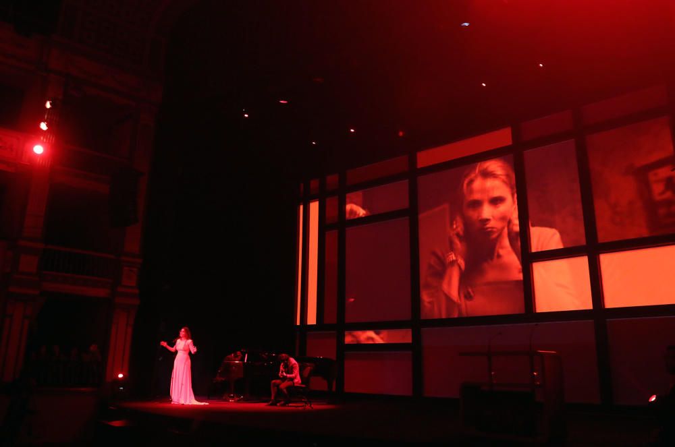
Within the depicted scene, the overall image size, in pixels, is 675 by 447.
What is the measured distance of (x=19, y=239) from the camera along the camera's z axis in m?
9.59

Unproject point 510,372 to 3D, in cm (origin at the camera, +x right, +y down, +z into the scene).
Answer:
(270, 232, 787)

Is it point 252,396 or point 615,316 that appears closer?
point 615,316

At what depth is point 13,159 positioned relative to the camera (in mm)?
9922

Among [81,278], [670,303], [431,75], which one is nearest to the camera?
[670,303]

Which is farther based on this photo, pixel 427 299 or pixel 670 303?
pixel 427 299

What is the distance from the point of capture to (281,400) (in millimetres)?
8469

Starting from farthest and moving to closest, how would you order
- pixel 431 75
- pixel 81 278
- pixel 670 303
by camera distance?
pixel 81 278, pixel 431 75, pixel 670 303

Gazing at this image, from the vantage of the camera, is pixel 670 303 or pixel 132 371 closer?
pixel 670 303

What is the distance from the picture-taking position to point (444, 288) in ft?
29.3

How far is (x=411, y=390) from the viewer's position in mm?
9086

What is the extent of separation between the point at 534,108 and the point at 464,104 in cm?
121

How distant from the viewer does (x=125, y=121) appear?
1166cm

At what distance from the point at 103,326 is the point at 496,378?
776 cm

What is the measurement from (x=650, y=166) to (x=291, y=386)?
21.0ft

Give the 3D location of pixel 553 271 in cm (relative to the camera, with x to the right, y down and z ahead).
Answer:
(337, 75, 789)

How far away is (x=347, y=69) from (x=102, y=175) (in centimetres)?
587

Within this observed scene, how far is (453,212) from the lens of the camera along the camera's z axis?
9.09 meters

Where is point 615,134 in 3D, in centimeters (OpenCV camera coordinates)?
(422, -135, 766)

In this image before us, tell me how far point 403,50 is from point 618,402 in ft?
20.2

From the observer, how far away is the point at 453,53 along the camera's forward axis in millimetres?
8070

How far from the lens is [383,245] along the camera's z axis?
33.1 ft

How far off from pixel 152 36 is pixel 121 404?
312 inches
